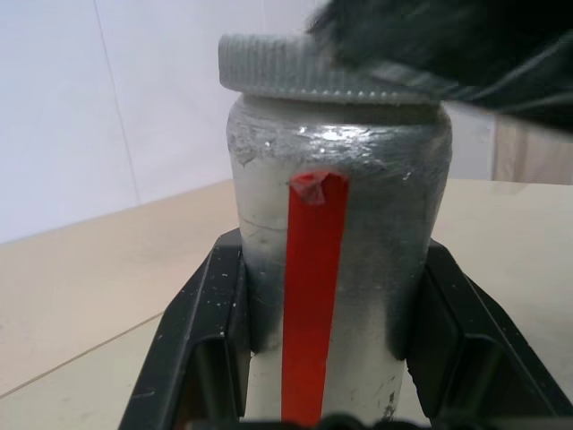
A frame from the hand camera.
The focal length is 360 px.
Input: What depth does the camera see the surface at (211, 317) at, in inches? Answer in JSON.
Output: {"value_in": 2.4}
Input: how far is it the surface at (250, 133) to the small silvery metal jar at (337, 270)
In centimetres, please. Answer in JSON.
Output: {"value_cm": 2.8}
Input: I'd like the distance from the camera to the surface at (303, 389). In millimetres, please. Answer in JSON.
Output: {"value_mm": 72}
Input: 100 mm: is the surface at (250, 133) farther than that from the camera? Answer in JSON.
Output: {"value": false}
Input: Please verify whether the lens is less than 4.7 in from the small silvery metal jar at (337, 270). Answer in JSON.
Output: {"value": true}
